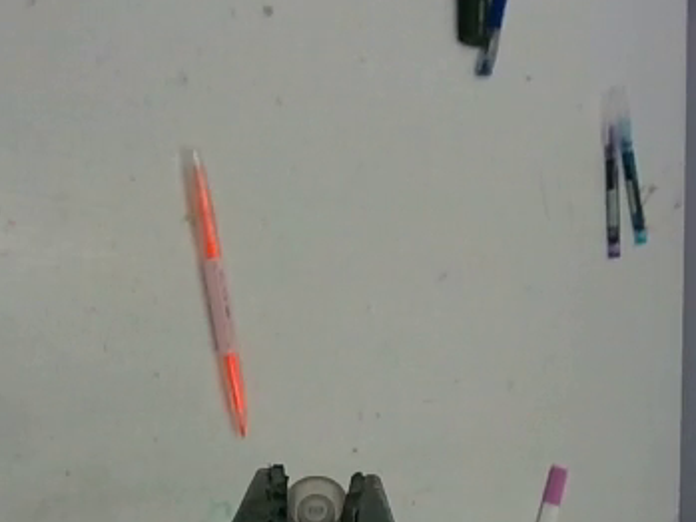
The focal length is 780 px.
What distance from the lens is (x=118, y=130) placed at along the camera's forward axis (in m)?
0.366

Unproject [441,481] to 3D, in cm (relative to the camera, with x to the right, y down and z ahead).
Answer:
(6.3, 14.8, 50.8)

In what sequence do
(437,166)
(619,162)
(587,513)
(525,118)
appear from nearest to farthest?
(437,166), (525,118), (587,513), (619,162)

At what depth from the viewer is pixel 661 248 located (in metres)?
0.750

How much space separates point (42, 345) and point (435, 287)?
260 mm

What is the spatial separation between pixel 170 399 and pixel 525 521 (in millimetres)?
326

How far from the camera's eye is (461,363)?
52.7 cm

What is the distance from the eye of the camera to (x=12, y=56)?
0.336 meters

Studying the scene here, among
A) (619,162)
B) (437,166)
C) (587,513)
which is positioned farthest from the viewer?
(619,162)

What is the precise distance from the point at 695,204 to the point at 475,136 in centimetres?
39.2

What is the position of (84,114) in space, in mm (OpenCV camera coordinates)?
(-115, -63, 356)

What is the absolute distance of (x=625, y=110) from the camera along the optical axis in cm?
70.5

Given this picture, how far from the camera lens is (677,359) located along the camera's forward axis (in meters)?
0.765

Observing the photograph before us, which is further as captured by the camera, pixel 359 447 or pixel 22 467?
pixel 359 447

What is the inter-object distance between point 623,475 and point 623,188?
258 millimetres

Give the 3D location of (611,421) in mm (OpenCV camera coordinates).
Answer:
(233, 142, 668)

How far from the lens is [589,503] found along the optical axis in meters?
0.638

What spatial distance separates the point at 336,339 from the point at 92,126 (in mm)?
175

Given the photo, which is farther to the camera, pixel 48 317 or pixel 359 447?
pixel 359 447

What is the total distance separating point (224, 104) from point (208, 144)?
23 mm

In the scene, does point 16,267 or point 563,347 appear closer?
point 16,267

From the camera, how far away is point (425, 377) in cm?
50.2

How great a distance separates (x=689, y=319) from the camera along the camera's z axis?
32.15 inches
